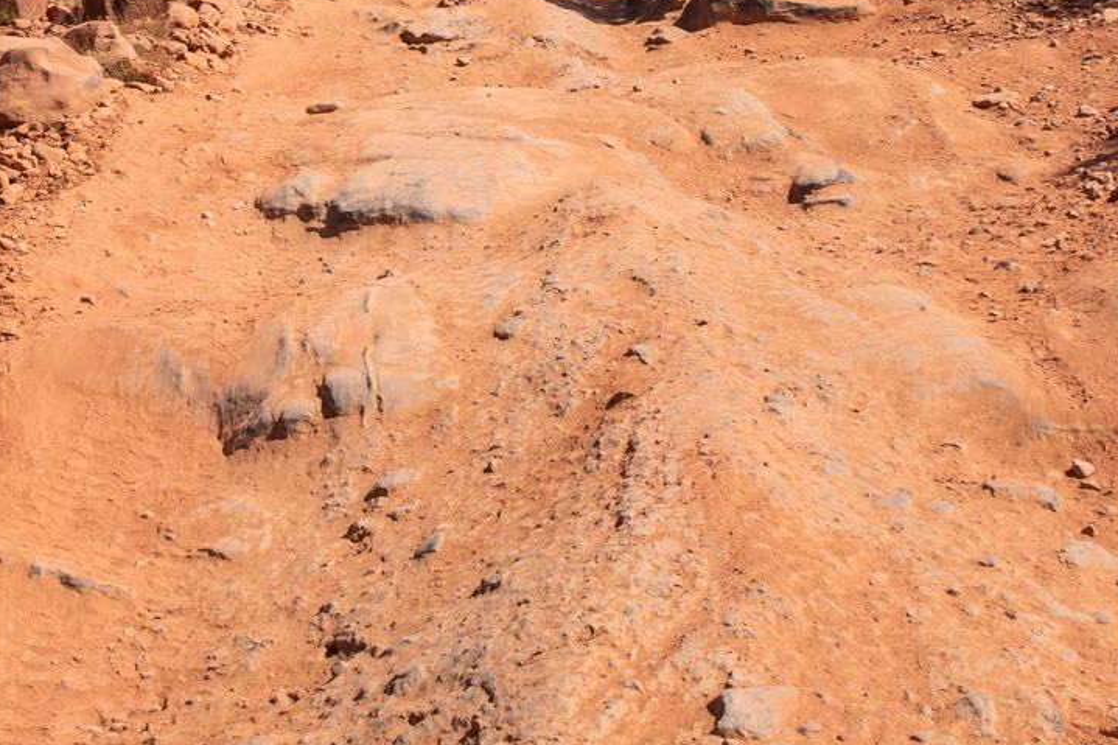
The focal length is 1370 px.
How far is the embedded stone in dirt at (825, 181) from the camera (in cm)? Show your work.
Opposite edges: (788, 187), (855, 181)
Actual span ≈ 33.8 cm
Span in the image = sqrt((855 - 788)^2 + (187 - 181)^2) = 67 px
Distance from the camera = focal length * actual span / span in the image = 1370 * 33.8 / 67 = 691.1 cm
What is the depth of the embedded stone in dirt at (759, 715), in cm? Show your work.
Opposite edges: (710, 705), (796, 702)
Actual span ≈ 20.0 cm
Span in the image = sqrt((796 - 710)^2 + (705 - 702)^2) = 86 px
Distance from the camera = focal length * actual span / span in the image = 1370 * 20.0 / 86 = 318.6 cm
